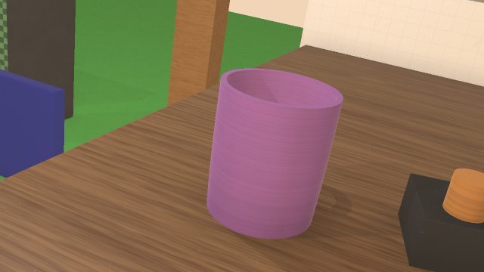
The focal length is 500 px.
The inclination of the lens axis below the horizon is 22°.
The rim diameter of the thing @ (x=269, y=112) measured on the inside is 0.078 m.
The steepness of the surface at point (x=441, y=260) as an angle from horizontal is 90°.
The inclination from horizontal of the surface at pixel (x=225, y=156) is 89°.
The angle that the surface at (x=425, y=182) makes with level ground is 0°.
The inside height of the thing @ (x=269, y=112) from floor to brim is 0.093 m.
